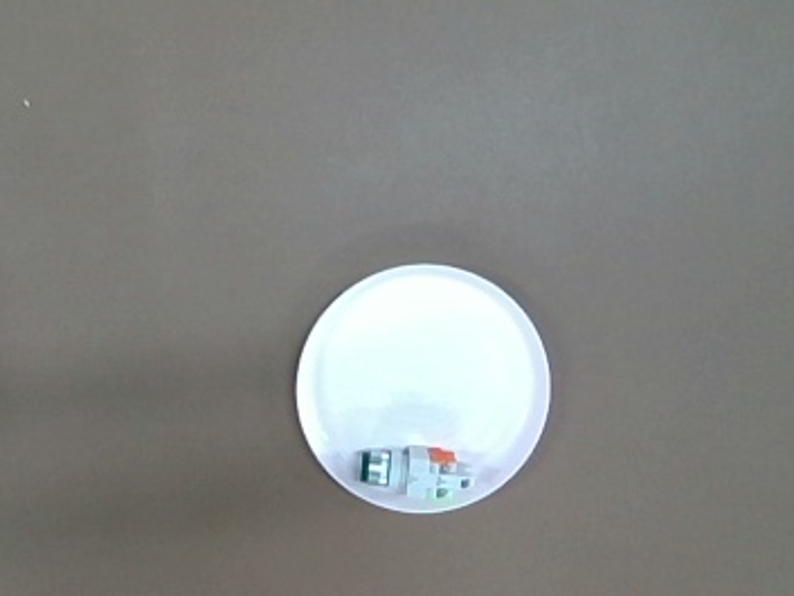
the pink plate at 421,358 physical width: 7.4 in
the pink plate at 421,358 distance from viewpoint: 25.6 in
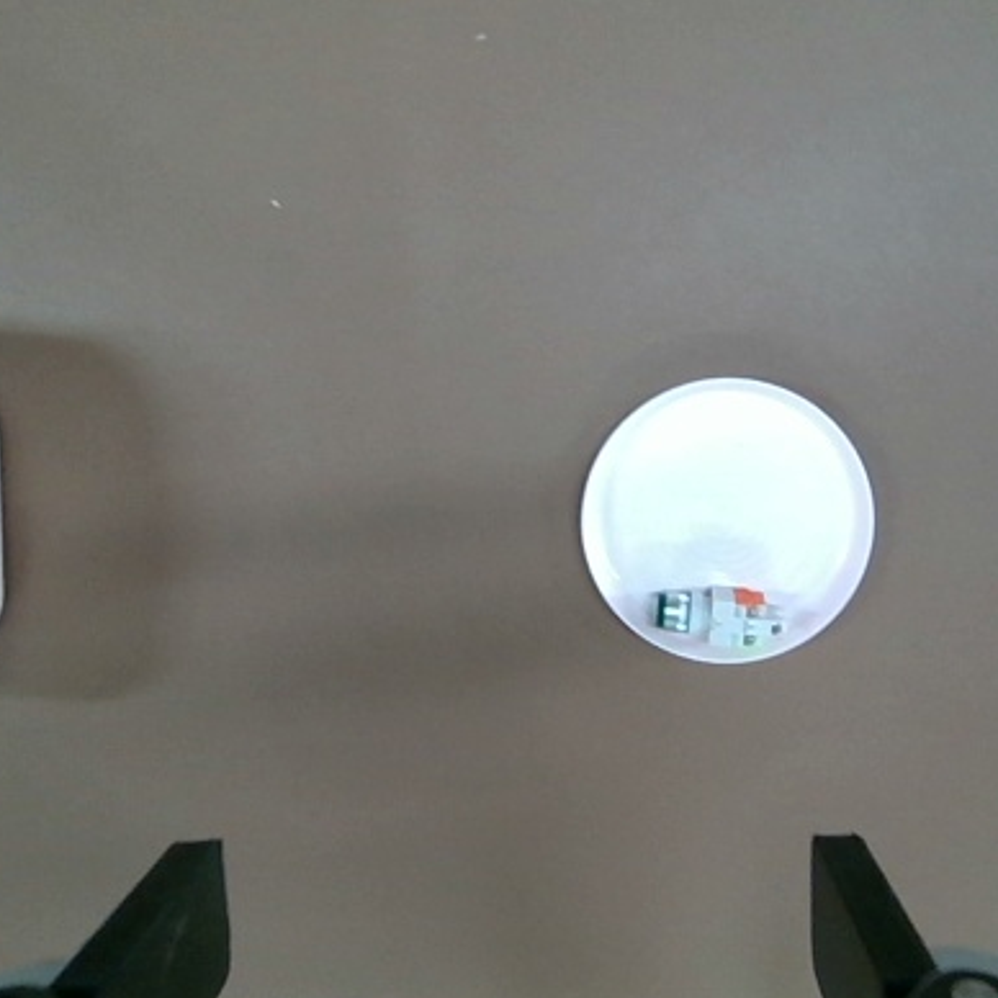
the pink plate at 729,495 distance from viewpoint: 25.6 in
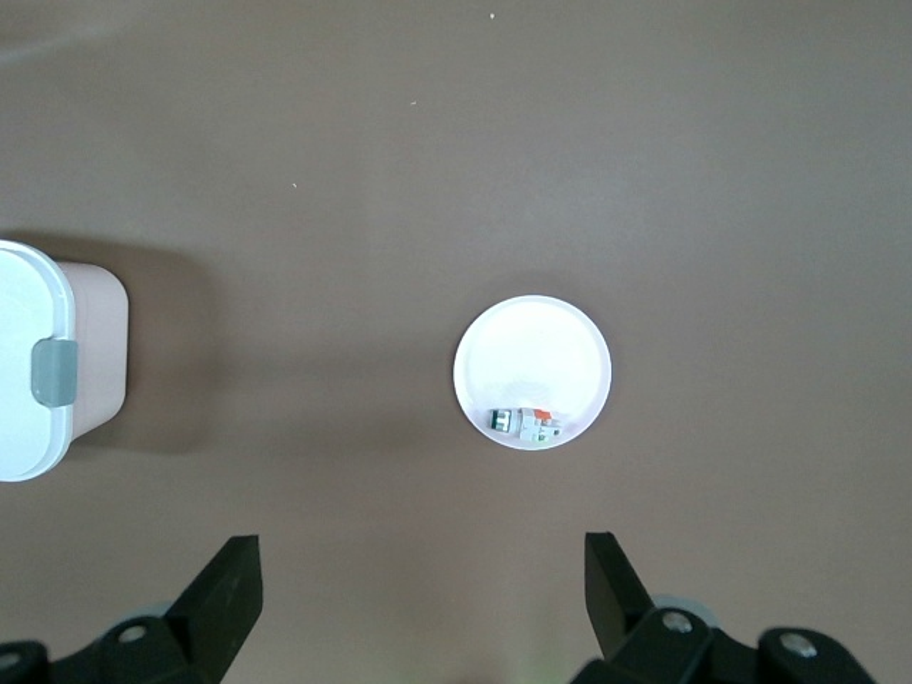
the green cap at 498,421 distance from viewpoint: 25.5 in
